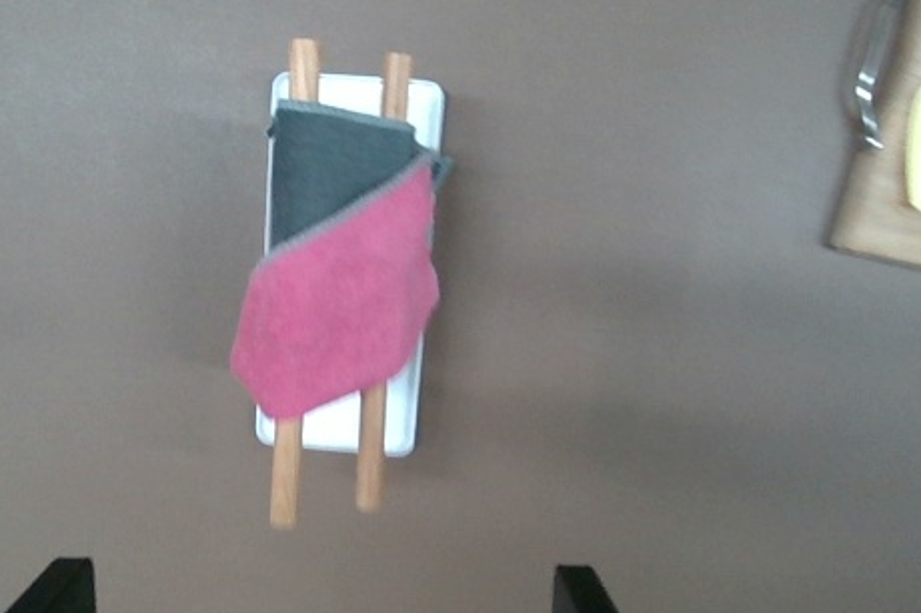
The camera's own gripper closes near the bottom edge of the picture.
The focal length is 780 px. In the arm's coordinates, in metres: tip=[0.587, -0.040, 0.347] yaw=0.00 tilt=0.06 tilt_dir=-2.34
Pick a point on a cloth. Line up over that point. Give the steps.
Cloth: at (343, 291)
Spot straight below the gripper: (373, 376)
Error right in the image ≈ -0.013 m
Error up in the image ≈ 0.045 m
Image right, in the arm's axes = (cos(yaw), sin(yaw)) = (cos(0.00), sin(0.00)) = (1.000, 0.000)
Image up, in the arm's axes = (-sin(yaw), cos(yaw)) = (0.000, 1.000)
Move = error right × image right + error up × image up = -0.013 × (1.000, 0.000) + 0.045 × (0.000, 1.000) = (-0.013, 0.045) m
New position = tip + move = (0.587, -0.040) + (-0.013, 0.045) = (0.574, 0.005) m
Length of the move = √((-0.013)² + 0.045²) = 0.047 m
Lined up already (within 0.02 m)? 0.047 ≥ 0.02, so no
